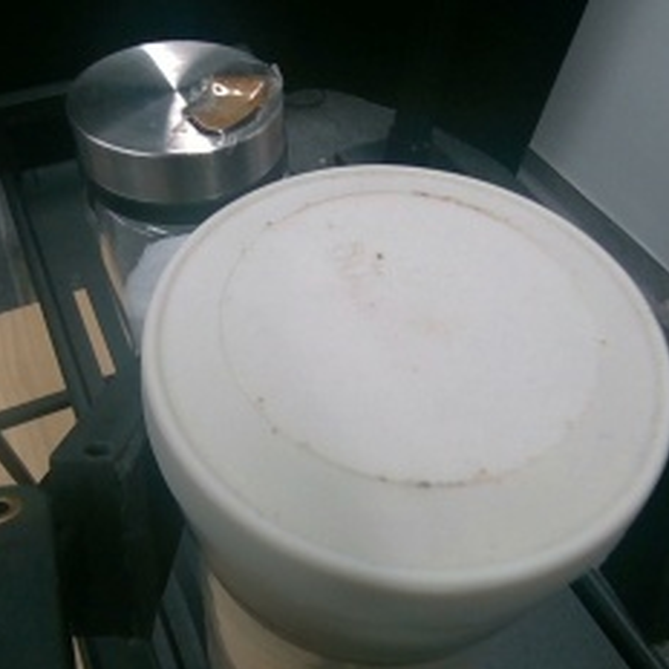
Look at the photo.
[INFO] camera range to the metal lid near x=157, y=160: 16.4 centimetres
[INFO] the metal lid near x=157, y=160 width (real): 5.6 centimetres
